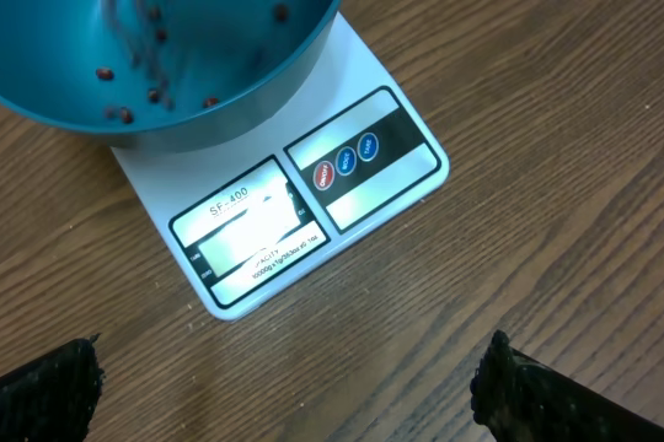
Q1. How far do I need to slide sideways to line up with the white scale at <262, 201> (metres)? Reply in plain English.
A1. To line the gripper up with the white scale at <262, 201>, it needs to move 0.017 meters left.

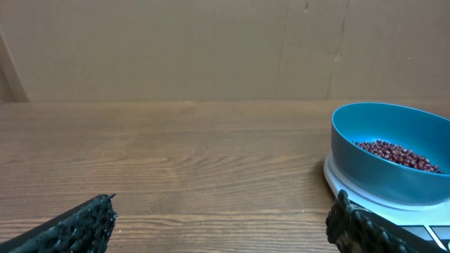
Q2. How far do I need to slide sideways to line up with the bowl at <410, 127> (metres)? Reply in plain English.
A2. To line the gripper up with the bowl at <410, 127>, it needs to move 0.274 meters right.

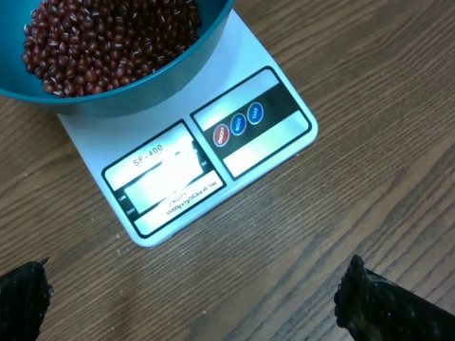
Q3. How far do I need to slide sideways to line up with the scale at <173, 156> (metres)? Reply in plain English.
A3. To line the gripper up with the scale at <173, 156>, it needs to move 0.017 meters left.

